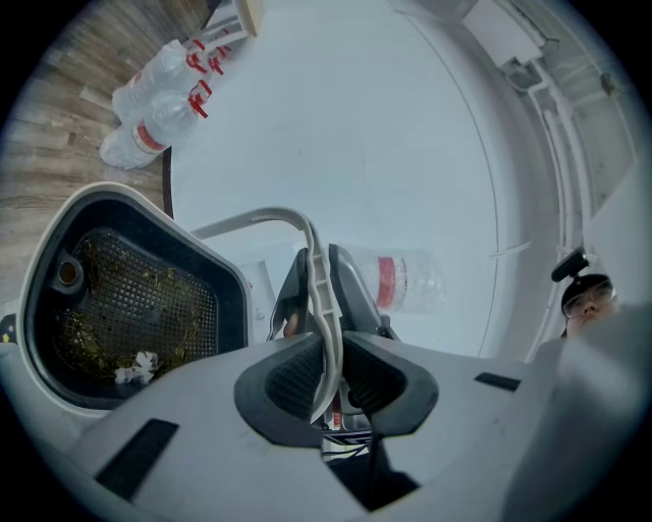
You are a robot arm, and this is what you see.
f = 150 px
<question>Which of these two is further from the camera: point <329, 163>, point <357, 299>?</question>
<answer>The farther one is point <329, 163>.</answer>
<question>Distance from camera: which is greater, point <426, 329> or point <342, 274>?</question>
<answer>Point <426, 329>, it's more distant.</answer>
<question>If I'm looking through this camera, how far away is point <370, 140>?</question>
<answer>Point <370, 140> sits about 24.6 inches away.</answer>
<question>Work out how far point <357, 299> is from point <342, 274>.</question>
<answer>They're about 0.9 inches apart.</answer>
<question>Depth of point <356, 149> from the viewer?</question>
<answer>It's roughly 24.8 inches from the lens.</answer>
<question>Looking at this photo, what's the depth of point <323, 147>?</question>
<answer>Roughly 24.6 inches.</answer>
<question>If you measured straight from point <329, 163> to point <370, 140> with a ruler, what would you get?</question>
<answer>They're about 9.7 inches apart.</answer>
